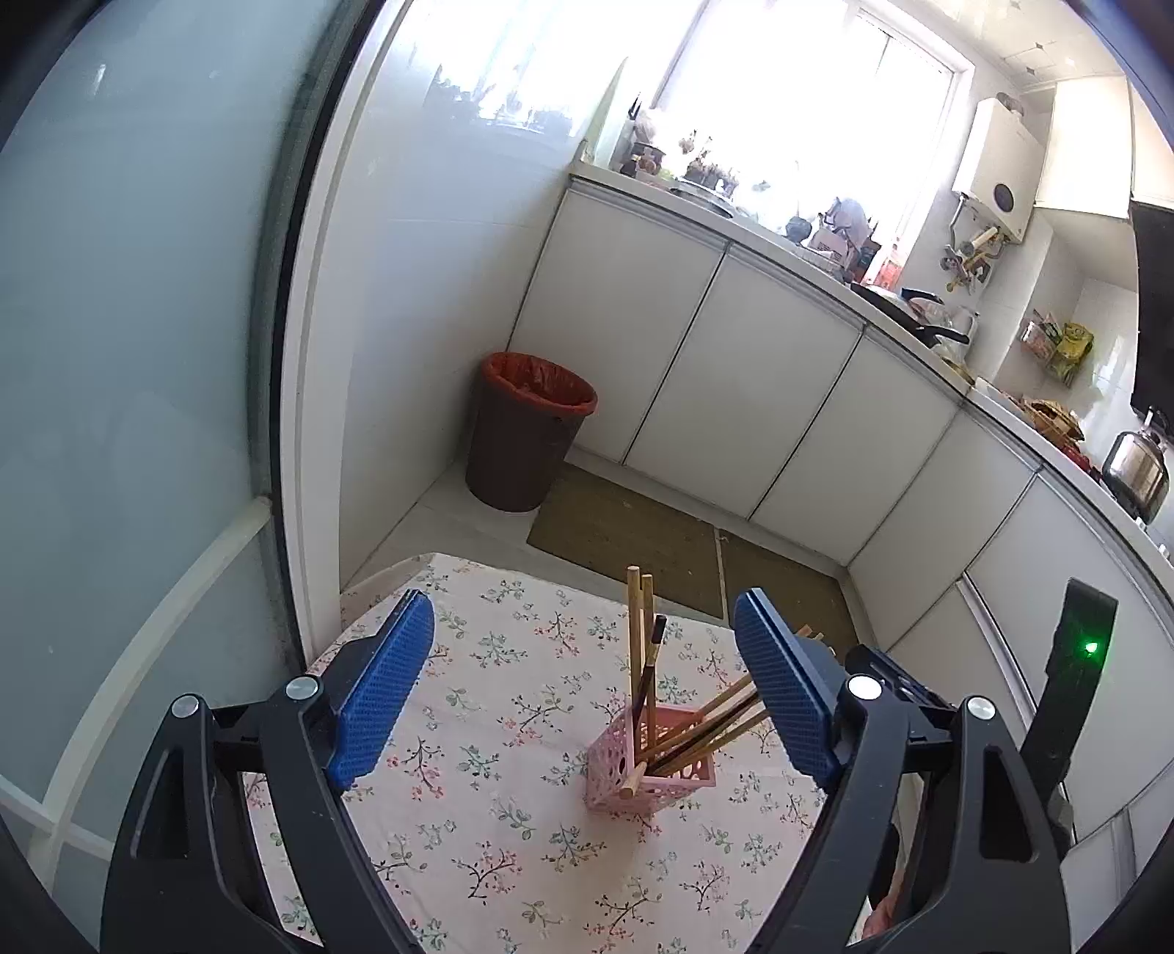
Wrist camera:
Question: Longest side of the red-lined trash bin — how long?
Answer: 14.2 inches end to end.

Question: I'm curious how wide the red-lined trash bin is.
Answer: Roughly 8.3 inches.

Question: Can you see whether the red-lined trash bin or the floral cloth is farther from the camera?
Answer: The red-lined trash bin is more distant.

